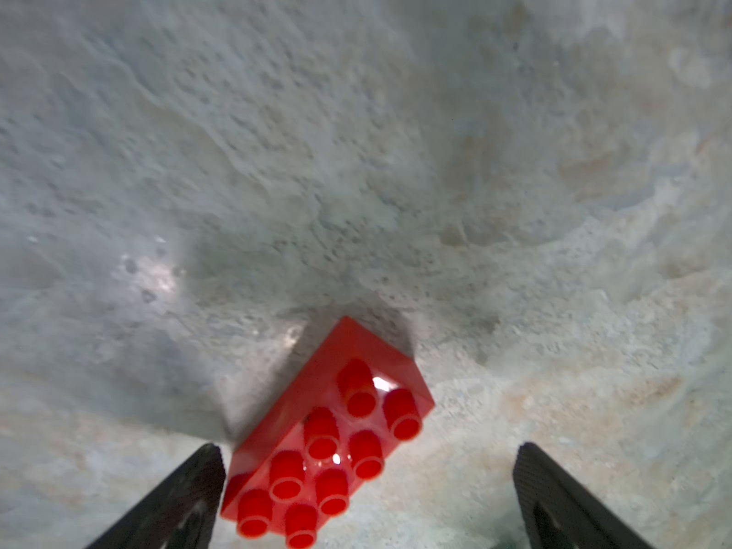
1. Sideways distance, fingertips to the red lego brick near x=328, y=437, in m?
0.010 m left
2. State the up/down offset of the red lego brick near x=328, y=437 from the gripper's pointing line in the gripper frame. In m, please.
0.020 m up
